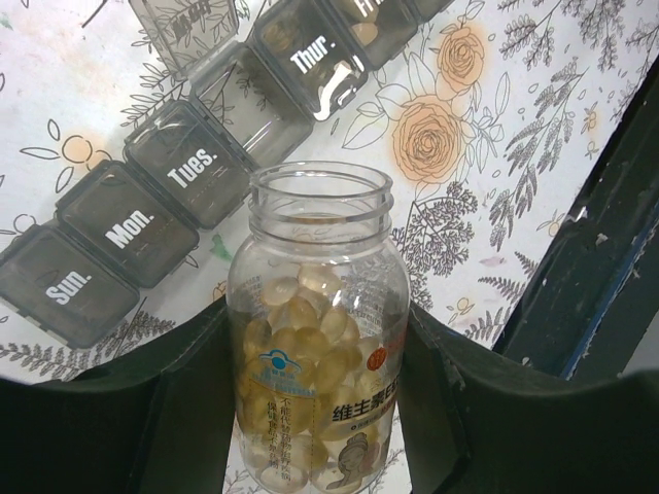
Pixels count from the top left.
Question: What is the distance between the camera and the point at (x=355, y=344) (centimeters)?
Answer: 9.6 centimeters, roughly.

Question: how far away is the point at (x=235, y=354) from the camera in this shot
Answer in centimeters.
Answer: 11.1 centimeters or so.

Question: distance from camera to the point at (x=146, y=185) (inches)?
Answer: Estimated at 5.1 inches.

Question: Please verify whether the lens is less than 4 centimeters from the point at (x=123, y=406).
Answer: No

